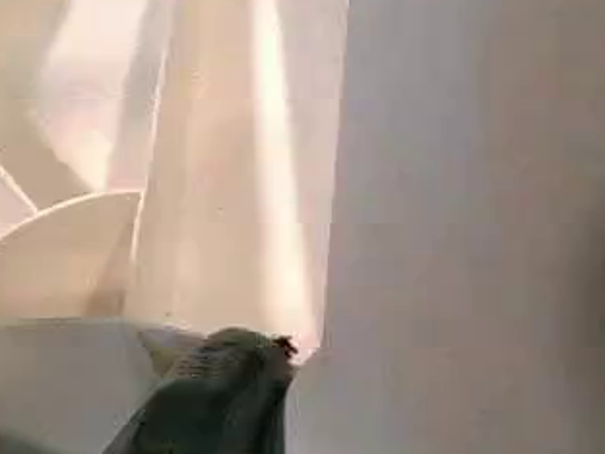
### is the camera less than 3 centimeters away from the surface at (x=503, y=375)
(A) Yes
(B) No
(B)

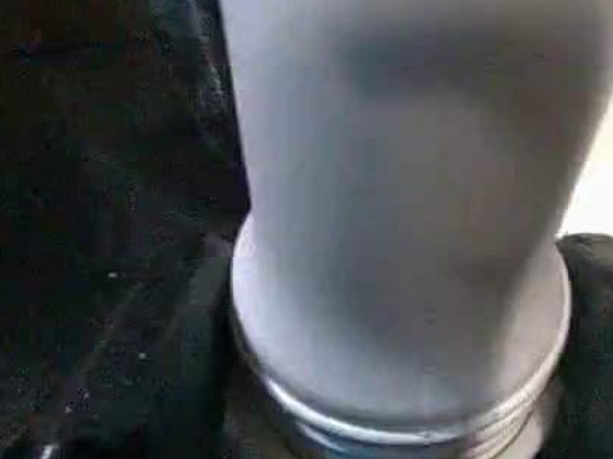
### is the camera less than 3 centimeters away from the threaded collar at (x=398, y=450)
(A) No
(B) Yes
(A)

